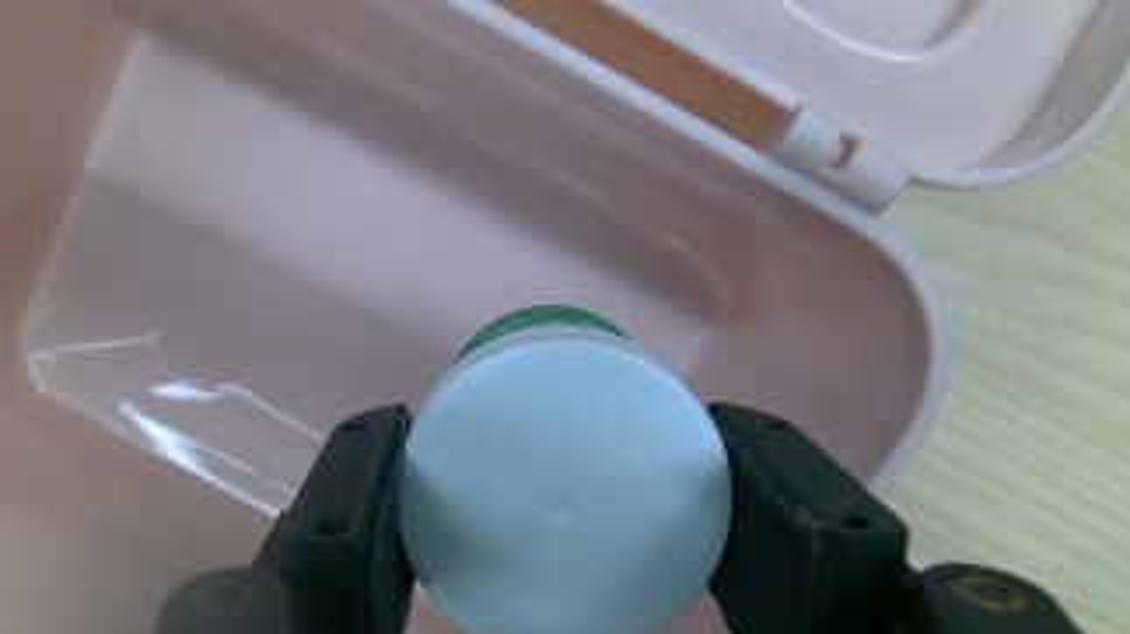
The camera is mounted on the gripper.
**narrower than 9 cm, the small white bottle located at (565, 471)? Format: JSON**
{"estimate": true}

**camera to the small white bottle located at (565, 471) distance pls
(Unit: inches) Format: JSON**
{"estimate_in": 3.5}

